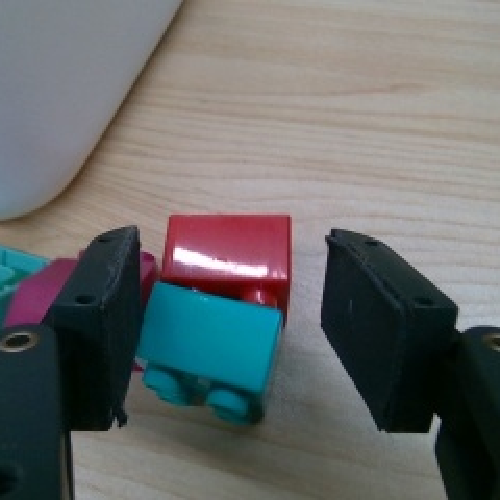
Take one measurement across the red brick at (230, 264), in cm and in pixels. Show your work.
Actual size ≈ 2.7 cm
Edges: (163, 264), (290, 264)
Size in the image = 290 - 163 = 127 px
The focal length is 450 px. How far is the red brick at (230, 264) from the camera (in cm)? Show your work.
Depth = focal length × actual size / size in the image = 450 × 2.7 / 127 = 9.6 cm
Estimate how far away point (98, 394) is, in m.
0.075
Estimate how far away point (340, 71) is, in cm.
17.8
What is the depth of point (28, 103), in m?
0.125
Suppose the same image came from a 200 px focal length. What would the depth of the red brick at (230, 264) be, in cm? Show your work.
Depth = focal length × actual size / size in the image = 200 × 2.7 / 127 = 4.3 cm
